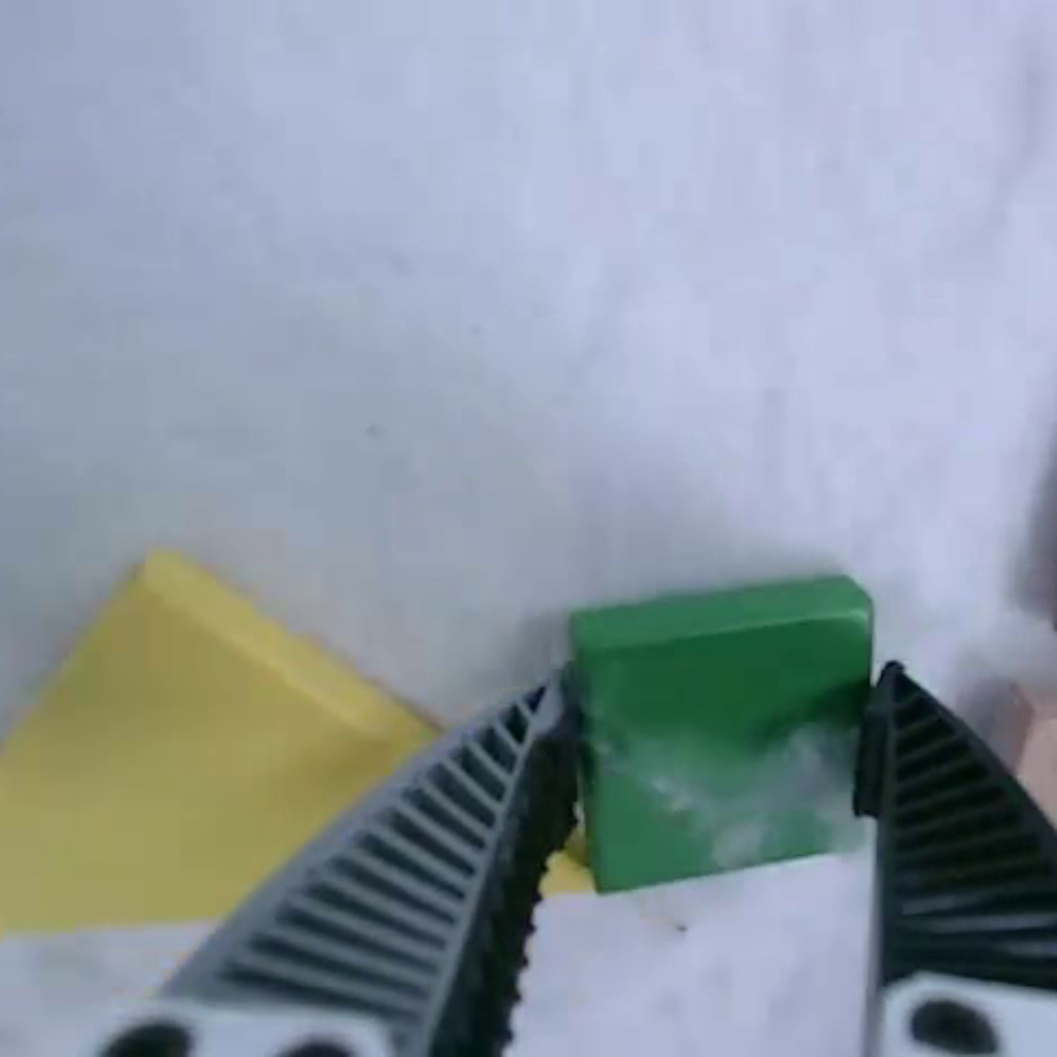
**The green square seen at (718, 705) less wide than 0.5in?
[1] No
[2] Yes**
1

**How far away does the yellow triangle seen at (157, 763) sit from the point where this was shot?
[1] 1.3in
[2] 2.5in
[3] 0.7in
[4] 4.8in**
4

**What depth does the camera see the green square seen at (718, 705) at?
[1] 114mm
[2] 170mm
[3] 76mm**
1

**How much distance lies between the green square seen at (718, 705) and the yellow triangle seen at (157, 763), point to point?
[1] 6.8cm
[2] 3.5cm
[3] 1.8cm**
1

